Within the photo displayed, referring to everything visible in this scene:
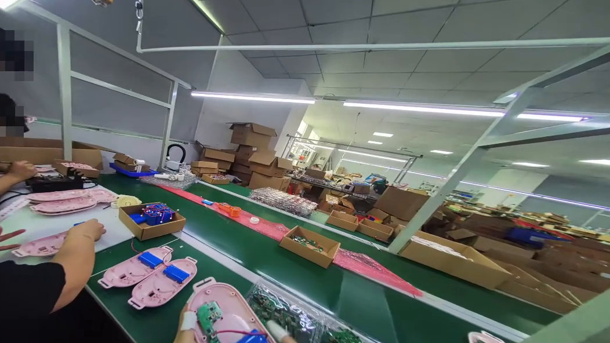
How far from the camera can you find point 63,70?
2.208 ft

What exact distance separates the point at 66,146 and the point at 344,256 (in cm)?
185.3

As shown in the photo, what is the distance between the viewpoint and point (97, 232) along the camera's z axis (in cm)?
33.6

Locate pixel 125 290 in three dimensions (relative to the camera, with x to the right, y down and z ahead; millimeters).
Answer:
(-417, 383, 290)

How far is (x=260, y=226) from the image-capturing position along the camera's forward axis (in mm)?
912

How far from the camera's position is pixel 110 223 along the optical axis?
47.2 cm

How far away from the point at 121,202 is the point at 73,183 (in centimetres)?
35.4

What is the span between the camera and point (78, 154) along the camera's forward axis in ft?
3.025

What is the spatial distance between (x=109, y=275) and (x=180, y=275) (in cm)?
18.0

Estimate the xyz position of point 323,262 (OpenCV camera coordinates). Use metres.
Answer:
(0.073, 0.471, 0.746)

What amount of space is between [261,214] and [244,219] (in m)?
0.617

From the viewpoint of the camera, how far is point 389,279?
0.853 metres

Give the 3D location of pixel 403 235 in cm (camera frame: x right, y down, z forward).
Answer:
(52.1, 48.4, 124.1)

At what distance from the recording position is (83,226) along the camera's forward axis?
30.9 cm

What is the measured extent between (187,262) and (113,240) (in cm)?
27.5

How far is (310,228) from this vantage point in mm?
1415

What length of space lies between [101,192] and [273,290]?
3.256 ft

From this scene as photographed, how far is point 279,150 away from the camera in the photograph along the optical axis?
3.974 meters
